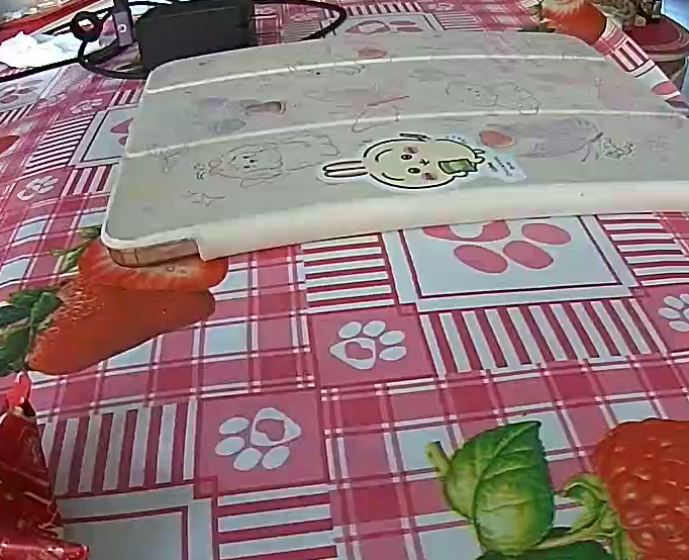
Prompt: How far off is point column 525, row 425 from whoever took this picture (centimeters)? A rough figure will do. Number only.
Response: 14

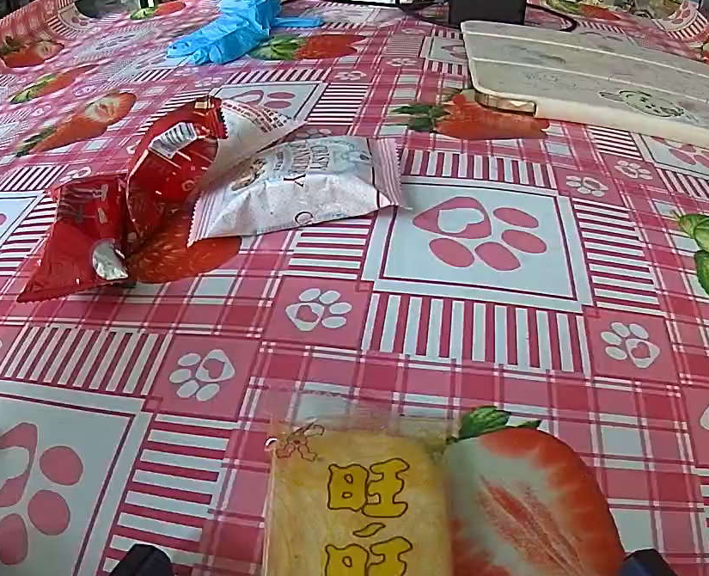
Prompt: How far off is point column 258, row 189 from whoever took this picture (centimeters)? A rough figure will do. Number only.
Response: 18

